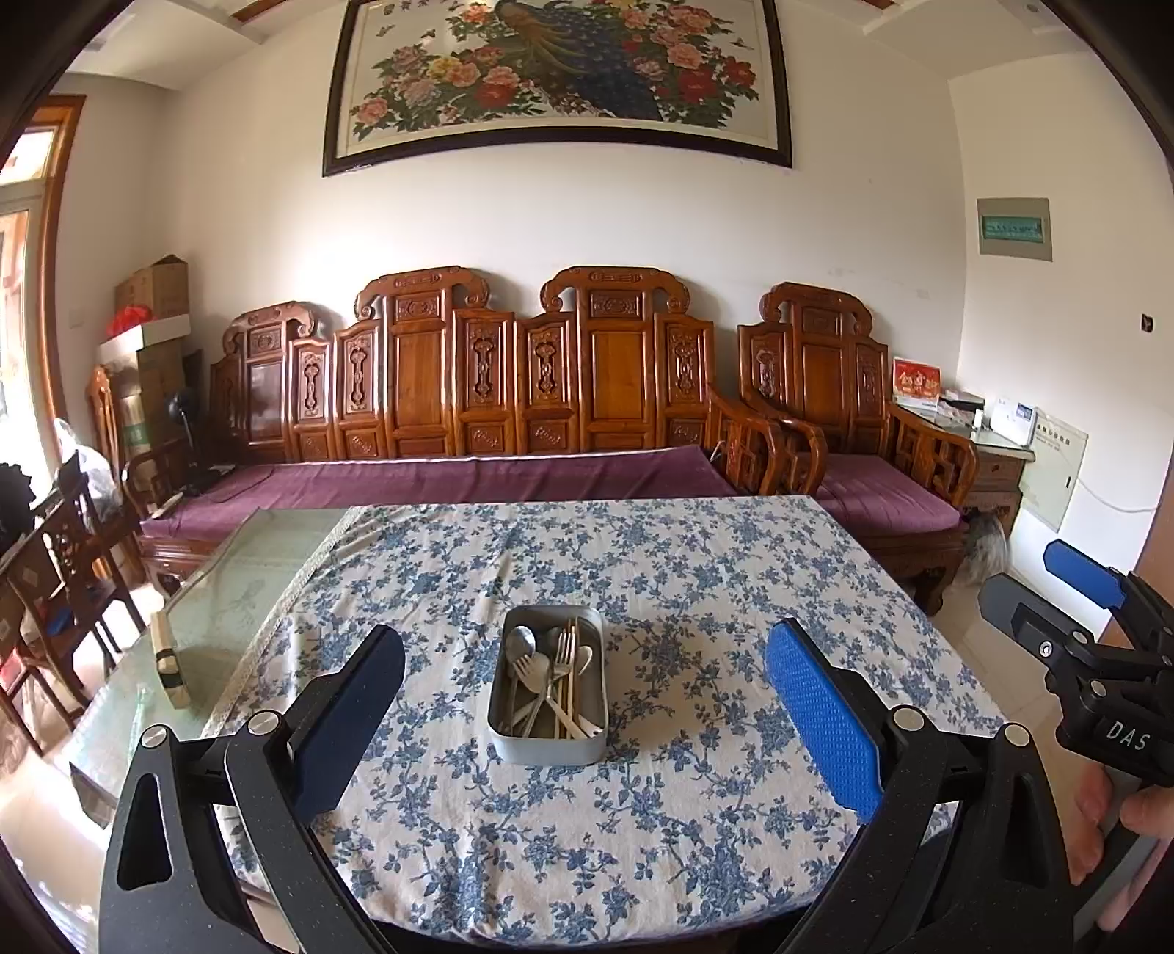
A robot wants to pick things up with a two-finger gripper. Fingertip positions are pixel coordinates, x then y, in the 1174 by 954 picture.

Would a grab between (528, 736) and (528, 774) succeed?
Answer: Yes

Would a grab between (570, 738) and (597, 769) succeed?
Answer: Yes

